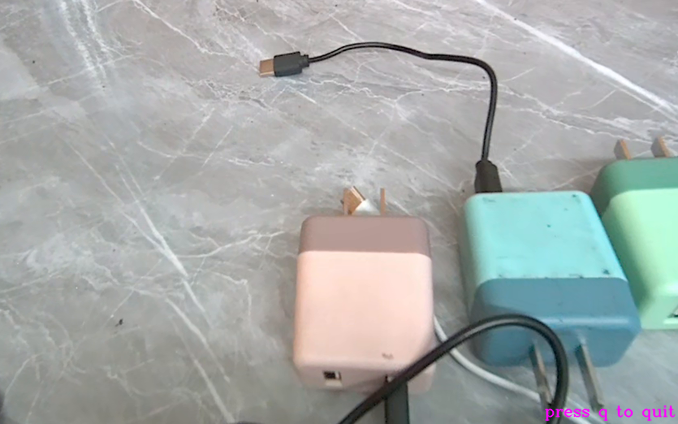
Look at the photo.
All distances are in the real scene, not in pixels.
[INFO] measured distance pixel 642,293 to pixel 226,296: 0.131 metres
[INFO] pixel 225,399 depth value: 0.178 metres
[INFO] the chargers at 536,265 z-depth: 0.169 metres
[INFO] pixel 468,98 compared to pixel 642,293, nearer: Pixel 642,293
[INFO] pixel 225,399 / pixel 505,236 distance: 0.100 metres
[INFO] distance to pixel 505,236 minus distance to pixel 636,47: -0.085 metres
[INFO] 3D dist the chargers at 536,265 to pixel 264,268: 0.092 metres
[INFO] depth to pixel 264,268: 0.203 metres
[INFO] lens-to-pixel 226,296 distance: 0.198 metres
